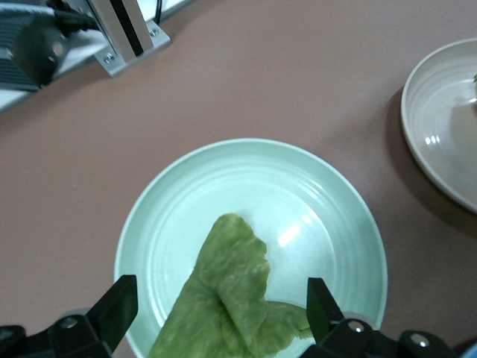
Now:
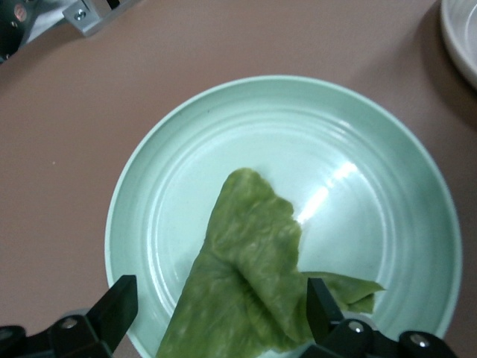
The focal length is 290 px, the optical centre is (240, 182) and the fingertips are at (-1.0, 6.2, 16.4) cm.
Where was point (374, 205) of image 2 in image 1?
[331, 253]
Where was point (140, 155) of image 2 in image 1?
[150, 193]
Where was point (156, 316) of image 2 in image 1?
[150, 325]
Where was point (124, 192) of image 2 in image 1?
[134, 222]
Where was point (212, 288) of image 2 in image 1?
[196, 307]
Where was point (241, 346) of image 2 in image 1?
[213, 355]
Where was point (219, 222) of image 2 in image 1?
[207, 255]
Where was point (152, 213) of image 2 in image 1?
[154, 240]
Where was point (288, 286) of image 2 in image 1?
[254, 311]
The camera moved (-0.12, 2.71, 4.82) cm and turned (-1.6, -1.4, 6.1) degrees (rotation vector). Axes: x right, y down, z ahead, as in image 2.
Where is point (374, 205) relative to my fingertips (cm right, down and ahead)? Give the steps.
In image 1: (331, 253)
Lens distortion: small
Corrected for the turn = (331, 253) rotated by (1.6, 1.4, -6.1) degrees = (345, 235)
Shift in y = 235 - 205 = 30 px
Pixels from centre = 235 - 182 = 53 px
Depth = (focal length * move down - pixels from centre * move ahead) / shift = (290 * 2.71 - 53 * 4.82) / 30 = (785.9 - 255.46) / 30 = 530.44 / 30 = 17.7 cm
Right of the camera = (x - centre x) * depth / focal length = (374 - 240) * 17.7 / 290 = 8.2 cm
Down from the camera = (y - centre y) * depth / focal length = (205 - 182) * 17.7 / 290 = 1.4 cm
From the fingertips = (right, down, depth) - fingertips = (8.2, 1.4, 17.7) - (-1.0, 6.2, 16.4) = (9.2, -4.8, 1.3) cm
Would closing now pinch that exact spot? no
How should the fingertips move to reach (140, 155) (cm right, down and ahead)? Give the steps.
In image 1: (150, 193)
Lens distortion: small
Corrected for the turn = (150, 193) rotated by (1.6, 1.4, -6.1) degrees = (159, 194)
Shift in y = 194 - 155 = 39 px
Pixels from centre = 194 - 182 = 12 px
Depth = (focal length * move down - pixels from centre * move ahead) / shift = (290 * 2.71 - 12 * 4.82) / 39 = (785.9 - 57.84) / 39 = 728.06 / 39 = 18.7 cm
Right of the camera = (x - centre x) * depth / focal length = (140 - 240) * 18.7 / 290 = -6.4 cm
Down from the camera = (y - centre y) * depth / focal length = (155 - 182) * 18.7 / 290 = -1.7 cm
From the fingertips = (right, down, depth) - fingertips = (-6.4, -1.7, 18.7) - (-1.0, 6.2, 16.4) = (-5.4, -7.9, 2.3) cm
Would closing now pinch that exact spot? no
